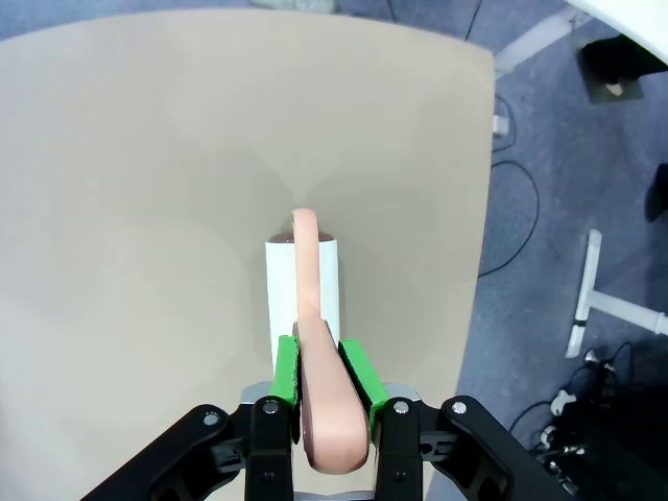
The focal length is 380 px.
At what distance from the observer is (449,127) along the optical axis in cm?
25.8

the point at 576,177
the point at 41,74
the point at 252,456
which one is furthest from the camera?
the point at 576,177

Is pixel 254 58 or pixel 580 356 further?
pixel 580 356

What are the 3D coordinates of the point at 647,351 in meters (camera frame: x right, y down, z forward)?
(1.408, 0.423, 1.247)

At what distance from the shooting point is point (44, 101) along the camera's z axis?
0.23 meters

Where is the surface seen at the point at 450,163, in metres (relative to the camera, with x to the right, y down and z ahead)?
(0.084, -0.068, 0.261)

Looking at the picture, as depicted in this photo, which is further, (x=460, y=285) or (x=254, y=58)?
(x=460, y=285)

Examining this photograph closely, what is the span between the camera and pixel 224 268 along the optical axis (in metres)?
0.26

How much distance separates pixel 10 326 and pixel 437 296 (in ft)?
1.25

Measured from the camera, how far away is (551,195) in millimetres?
1129

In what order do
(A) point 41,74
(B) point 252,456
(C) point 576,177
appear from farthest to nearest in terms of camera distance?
(C) point 576,177 → (A) point 41,74 → (B) point 252,456

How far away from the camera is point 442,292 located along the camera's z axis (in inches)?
10.76

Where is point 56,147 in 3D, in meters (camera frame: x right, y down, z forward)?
(-0.226, -0.089, 0.240)

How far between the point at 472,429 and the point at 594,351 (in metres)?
1.53

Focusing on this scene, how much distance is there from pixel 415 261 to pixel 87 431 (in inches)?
12.94

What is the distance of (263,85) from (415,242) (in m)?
0.16

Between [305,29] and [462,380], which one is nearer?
[305,29]

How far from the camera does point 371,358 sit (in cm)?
27.7

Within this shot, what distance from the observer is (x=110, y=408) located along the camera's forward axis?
269mm

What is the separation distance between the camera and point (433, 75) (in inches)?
9.91

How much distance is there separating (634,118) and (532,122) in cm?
56.9

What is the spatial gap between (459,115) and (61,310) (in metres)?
0.35

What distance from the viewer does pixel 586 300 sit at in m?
1.17
